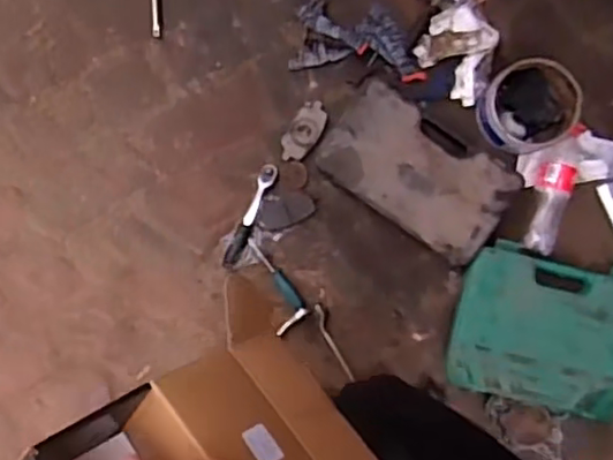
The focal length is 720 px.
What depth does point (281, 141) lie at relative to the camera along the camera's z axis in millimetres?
1312

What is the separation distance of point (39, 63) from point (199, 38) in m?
0.292

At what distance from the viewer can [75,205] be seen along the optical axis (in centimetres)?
128.1

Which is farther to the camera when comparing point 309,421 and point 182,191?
point 182,191

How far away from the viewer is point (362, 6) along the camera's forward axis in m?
1.312

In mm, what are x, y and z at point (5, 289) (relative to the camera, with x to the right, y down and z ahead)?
(-555, 110, 1281)

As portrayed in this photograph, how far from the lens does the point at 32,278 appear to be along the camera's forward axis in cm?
128.0

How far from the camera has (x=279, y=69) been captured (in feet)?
4.314

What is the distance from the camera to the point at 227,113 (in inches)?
51.64

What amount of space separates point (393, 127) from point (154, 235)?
18.24 inches

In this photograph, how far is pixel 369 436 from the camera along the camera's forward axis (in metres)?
0.937

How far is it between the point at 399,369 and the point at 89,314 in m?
0.572

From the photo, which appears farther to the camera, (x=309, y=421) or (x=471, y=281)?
(x=471, y=281)

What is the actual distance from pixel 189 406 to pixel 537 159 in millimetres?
913

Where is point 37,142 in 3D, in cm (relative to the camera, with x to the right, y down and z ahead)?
(-49.1, -15.9, 128.3)

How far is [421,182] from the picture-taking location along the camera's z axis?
1.288 metres

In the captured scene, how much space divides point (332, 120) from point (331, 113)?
0.047 feet

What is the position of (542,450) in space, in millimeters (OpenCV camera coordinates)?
(415, 394, 1321)

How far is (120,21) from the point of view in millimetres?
1286

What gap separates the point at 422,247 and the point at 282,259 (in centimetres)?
25.1
